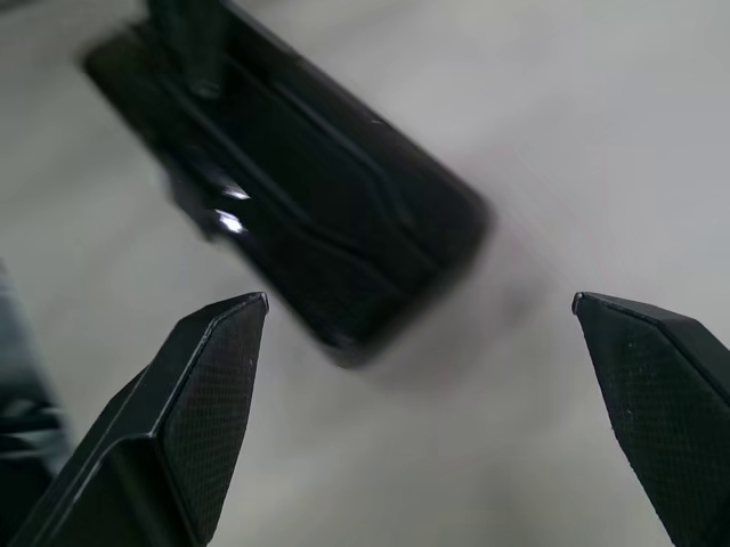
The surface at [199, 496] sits 6.5 centimetres from the camera.
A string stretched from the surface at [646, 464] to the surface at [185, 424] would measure 7.6 centimetres.
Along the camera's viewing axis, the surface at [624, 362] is 8.3 centimetres out.
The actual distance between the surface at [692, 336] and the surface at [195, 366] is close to 7.7 centimetres.
